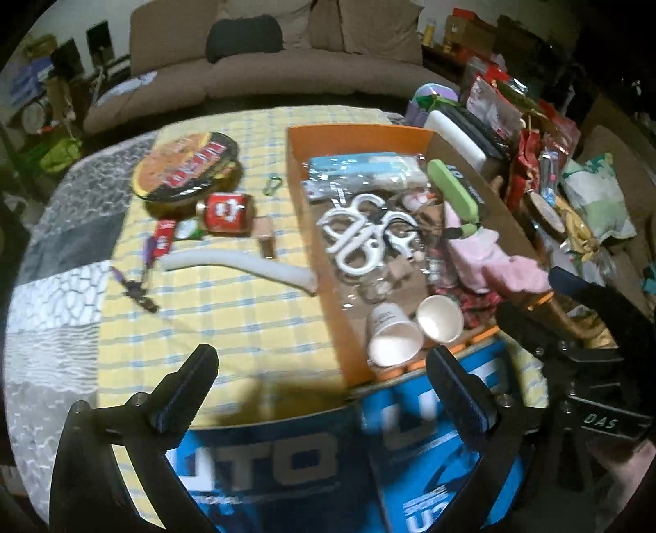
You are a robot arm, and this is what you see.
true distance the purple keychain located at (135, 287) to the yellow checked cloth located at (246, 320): 14.0 cm
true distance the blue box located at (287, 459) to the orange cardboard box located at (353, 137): 36.5 cm
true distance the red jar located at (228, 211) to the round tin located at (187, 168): 10.8 cm
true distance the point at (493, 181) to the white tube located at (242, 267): 40.3 cm
